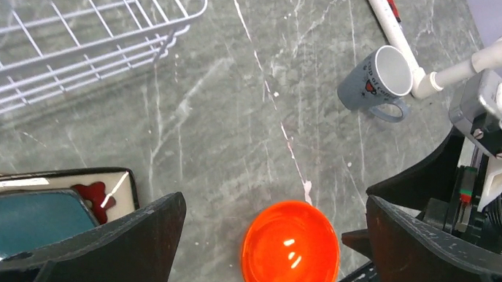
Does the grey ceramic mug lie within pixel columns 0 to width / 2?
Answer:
no
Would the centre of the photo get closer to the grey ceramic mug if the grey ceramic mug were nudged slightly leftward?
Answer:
yes
